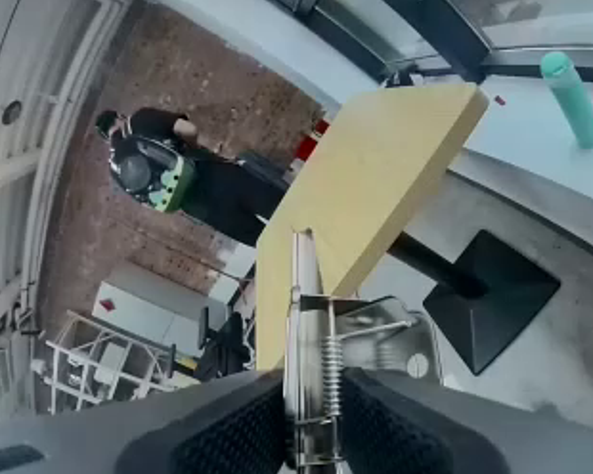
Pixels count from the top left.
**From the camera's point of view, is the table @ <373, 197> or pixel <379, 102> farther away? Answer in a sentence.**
The more distant is pixel <379, 102>.

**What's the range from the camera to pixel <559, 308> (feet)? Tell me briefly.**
Depth: 2 feet.

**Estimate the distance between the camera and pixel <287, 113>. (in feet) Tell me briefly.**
9 feet from the camera.

